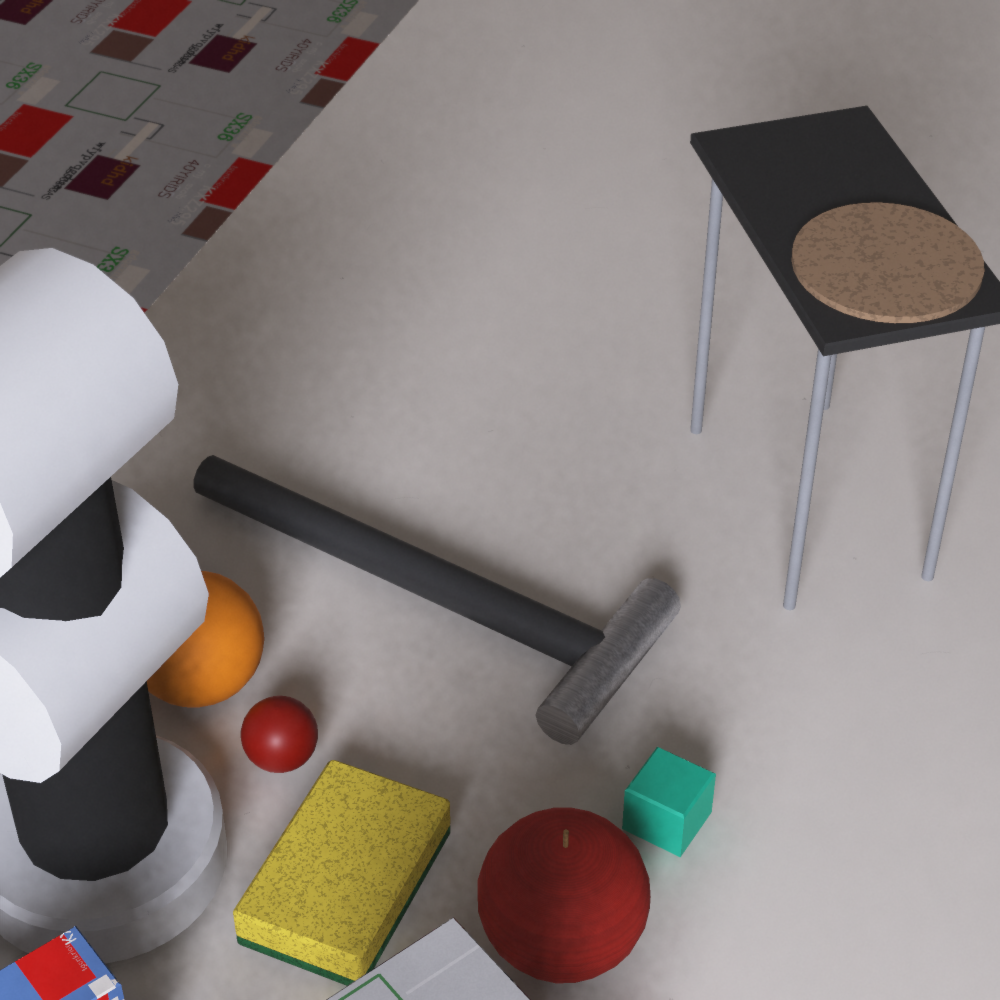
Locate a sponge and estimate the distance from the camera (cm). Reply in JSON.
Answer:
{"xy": [343, 873], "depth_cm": 100.3}

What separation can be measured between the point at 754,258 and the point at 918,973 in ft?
1.866

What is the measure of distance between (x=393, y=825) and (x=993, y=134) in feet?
2.529

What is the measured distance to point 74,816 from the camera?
37.59 inches

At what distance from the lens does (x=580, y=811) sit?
979mm

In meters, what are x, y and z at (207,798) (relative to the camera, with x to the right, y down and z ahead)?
(-0.144, 0.147, 1.024)

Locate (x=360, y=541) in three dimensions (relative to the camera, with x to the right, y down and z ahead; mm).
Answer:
(-79, 23, 1172)

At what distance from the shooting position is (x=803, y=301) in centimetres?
103.8

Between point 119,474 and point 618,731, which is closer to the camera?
point 618,731

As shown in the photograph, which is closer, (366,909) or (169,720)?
(366,909)

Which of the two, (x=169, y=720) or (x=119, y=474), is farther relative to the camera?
(x=119, y=474)

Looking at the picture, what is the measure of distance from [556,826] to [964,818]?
0.232 m

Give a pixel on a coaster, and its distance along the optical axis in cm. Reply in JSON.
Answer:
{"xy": [887, 262], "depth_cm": 105.5}

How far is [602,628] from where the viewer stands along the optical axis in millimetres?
1156

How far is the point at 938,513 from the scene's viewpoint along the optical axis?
1148 millimetres

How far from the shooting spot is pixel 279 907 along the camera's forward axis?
3.243 feet

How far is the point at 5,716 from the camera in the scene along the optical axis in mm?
882

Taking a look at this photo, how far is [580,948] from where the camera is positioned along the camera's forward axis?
37.15 inches

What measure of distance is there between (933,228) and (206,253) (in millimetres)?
539
